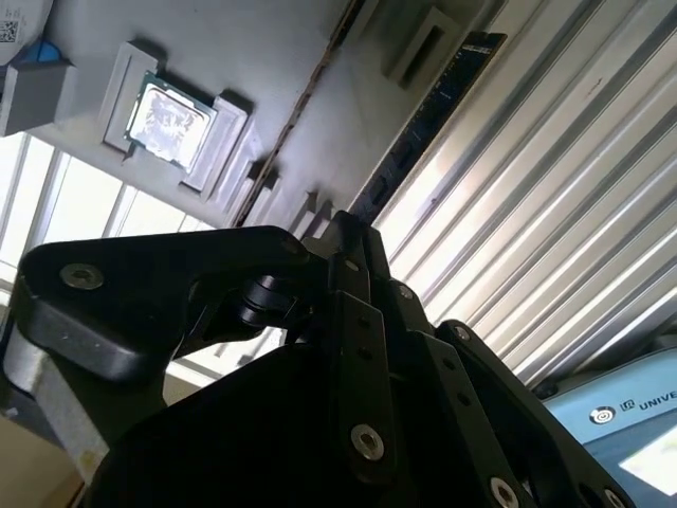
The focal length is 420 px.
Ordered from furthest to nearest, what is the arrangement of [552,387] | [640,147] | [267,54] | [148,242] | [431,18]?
1. [552,387]
2. [640,147]
3. [267,54]
4. [431,18]
5. [148,242]

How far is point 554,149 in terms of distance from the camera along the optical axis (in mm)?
236

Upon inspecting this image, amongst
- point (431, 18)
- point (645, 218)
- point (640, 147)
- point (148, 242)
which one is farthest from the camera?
point (645, 218)

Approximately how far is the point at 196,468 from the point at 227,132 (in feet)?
0.611

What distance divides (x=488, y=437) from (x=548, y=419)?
2.8cm

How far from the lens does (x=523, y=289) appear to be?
0.923 ft

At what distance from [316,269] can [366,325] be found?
2.7cm

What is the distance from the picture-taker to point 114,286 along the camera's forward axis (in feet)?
0.241

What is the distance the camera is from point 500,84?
0.219m

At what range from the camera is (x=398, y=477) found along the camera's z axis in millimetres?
62

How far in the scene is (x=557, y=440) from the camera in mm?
85

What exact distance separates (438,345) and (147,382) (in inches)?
2.39

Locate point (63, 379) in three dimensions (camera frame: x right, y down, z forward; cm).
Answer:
(-4.2, 2.0, 6.4)

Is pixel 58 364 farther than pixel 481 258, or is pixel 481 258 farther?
pixel 481 258

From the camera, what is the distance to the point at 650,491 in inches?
13.38

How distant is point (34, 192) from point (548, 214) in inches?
12.24

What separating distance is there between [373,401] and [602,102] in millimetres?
232

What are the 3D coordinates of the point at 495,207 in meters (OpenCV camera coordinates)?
(0.096, -0.027, 0.253)

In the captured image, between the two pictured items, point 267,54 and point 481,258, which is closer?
point 267,54

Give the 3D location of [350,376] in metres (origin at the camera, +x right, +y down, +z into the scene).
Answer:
(0.002, 0.022, 0.073)

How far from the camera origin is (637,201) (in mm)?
251

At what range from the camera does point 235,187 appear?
0.762 feet
